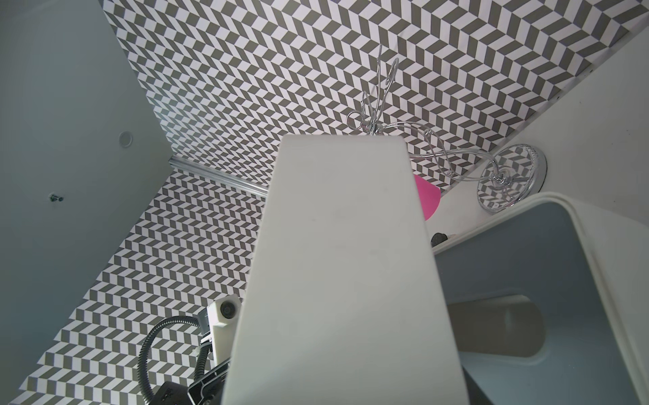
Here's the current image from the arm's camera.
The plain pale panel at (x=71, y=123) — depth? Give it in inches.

20.0 in

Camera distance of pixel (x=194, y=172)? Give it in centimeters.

86.0 cm

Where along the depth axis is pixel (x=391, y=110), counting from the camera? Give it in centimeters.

55.1 cm

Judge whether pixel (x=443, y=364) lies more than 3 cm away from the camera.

yes

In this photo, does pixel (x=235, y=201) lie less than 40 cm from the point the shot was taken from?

no

